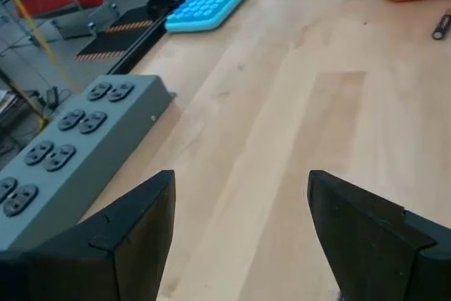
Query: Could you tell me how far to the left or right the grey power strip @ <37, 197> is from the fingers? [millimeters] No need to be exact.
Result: 175 to the left
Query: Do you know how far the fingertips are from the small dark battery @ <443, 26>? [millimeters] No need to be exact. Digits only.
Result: 325
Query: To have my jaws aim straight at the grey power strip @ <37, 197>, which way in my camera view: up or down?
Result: down
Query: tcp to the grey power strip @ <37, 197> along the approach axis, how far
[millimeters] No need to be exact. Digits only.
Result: 156
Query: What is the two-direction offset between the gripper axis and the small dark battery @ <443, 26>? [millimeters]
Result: 214 to the right, then 43 up
